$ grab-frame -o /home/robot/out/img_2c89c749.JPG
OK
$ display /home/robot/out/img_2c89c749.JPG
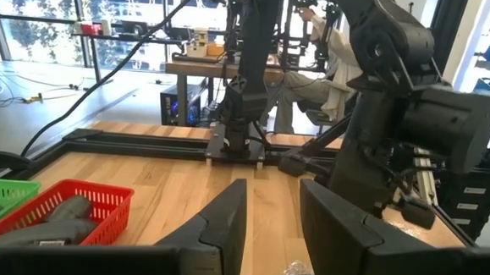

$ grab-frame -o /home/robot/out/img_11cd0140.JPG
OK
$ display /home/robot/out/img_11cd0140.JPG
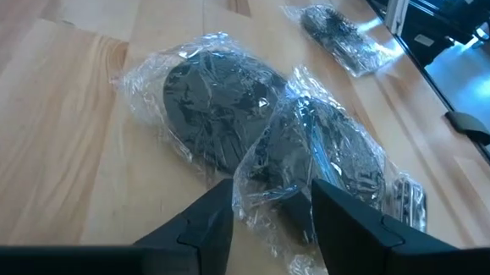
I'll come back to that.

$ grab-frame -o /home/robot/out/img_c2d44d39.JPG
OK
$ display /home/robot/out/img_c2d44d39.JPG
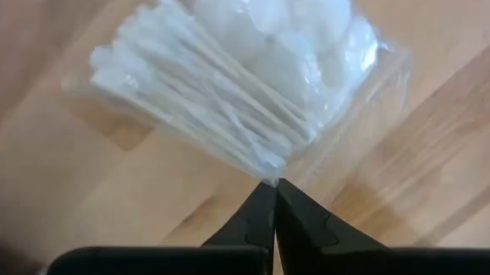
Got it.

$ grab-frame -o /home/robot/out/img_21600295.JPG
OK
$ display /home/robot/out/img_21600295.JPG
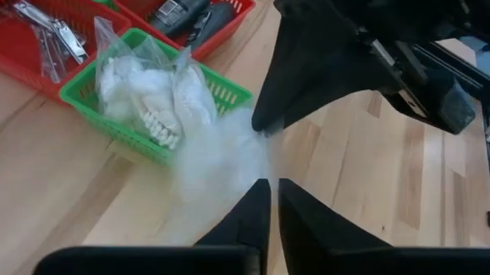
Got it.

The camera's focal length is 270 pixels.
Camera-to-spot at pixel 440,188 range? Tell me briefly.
Somewhere near 16.2 inches.
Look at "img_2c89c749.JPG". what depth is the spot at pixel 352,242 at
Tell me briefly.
Estimated at 2.4 inches.
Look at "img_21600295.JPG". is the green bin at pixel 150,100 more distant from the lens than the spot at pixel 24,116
No
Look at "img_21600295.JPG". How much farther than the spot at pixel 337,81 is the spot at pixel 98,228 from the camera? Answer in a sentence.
That's about 4.2 inches.
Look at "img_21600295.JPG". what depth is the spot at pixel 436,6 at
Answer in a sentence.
I'd say 4.9 inches.
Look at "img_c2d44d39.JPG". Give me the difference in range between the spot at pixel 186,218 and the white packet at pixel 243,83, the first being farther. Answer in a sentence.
That's about 0.8 inches.
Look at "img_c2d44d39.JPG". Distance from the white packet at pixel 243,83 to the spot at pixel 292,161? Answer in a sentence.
It's about 1.9 inches.
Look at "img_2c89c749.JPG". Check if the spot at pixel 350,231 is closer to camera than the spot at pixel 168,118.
Yes
